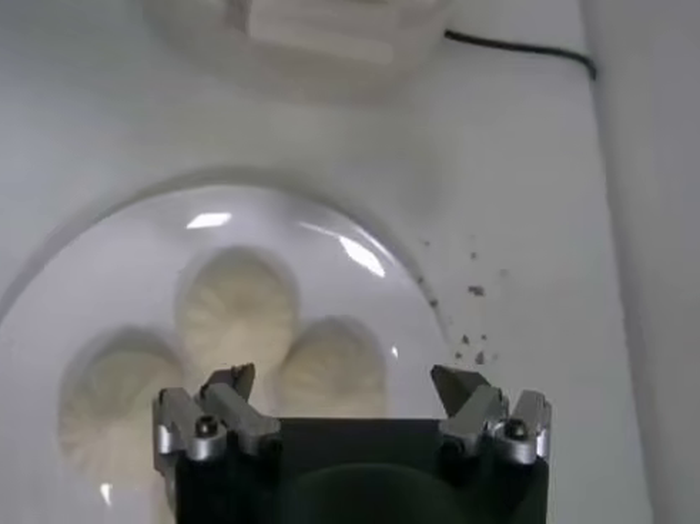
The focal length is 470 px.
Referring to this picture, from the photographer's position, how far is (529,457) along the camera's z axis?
0.15 m

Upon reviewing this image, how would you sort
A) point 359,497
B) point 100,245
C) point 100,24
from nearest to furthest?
point 359,497 < point 100,245 < point 100,24

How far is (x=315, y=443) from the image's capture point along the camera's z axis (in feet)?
0.50

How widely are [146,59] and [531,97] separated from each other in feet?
1.12

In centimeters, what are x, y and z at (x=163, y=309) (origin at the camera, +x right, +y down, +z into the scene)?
(-12.9, 3.3, 31.4)

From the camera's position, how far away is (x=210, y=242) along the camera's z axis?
0.33 metres

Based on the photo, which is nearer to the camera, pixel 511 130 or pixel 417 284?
pixel 417 284

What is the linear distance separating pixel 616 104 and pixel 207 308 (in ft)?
1.38

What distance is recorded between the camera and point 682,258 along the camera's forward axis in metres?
0.40

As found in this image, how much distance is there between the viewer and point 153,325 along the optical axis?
31.1cm

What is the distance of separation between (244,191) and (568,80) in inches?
13.44

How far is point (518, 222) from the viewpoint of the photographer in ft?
1.38

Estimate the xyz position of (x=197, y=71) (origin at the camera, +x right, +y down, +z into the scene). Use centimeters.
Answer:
(-12.1, -15.0, 36.0)

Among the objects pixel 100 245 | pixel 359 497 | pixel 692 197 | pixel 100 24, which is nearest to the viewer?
pixel 359 497

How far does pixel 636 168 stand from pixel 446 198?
0.613ft

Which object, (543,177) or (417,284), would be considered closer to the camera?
(417,284)

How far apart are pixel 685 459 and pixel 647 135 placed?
0.28 m

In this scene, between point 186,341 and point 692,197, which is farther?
point 692,197

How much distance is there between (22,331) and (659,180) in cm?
50.7

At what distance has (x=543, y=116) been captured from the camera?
1.471 ft

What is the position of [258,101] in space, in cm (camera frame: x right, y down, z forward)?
(-7.4, -12.8, 37.0)

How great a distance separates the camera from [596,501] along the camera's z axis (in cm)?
39.6

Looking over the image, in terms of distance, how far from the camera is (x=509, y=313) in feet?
1.32
